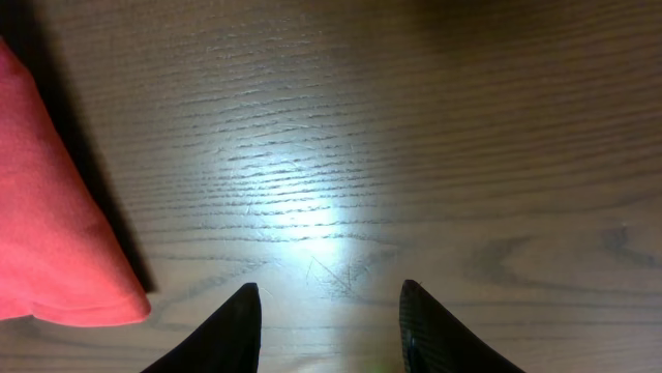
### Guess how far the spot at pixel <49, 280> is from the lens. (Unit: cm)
around 20.3 cm

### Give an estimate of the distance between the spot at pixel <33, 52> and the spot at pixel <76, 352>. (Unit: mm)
around 224 mm

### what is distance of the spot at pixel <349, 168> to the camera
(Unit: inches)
around 7.2 in

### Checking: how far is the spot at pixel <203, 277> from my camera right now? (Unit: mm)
around 220 mm

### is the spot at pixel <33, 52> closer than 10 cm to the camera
nope

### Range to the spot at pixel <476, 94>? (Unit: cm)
around 16.3 cm

